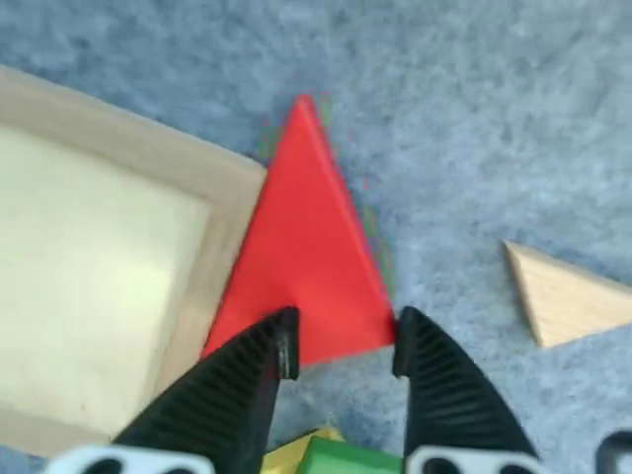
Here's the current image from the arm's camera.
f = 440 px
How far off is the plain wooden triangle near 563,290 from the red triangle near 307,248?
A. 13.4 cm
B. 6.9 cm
B
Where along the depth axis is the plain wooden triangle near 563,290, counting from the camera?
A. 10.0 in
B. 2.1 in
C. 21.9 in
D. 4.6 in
D
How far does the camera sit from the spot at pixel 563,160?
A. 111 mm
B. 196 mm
A
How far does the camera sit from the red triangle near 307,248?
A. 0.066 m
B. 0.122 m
B
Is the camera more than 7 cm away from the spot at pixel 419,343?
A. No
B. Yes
B
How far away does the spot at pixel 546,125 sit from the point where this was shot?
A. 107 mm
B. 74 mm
A
